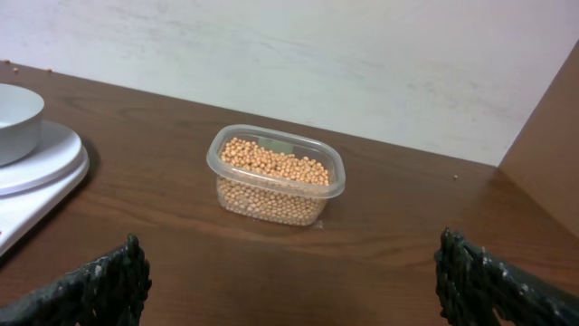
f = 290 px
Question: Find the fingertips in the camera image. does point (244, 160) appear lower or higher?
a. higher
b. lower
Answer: a

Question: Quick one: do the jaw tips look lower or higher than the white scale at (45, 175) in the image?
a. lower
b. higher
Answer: a

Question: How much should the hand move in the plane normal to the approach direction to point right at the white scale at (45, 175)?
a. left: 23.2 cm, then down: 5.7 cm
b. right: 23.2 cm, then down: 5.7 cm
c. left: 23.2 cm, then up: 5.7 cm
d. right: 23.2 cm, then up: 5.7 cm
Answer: a

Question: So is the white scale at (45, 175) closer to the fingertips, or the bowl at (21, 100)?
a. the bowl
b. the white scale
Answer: b

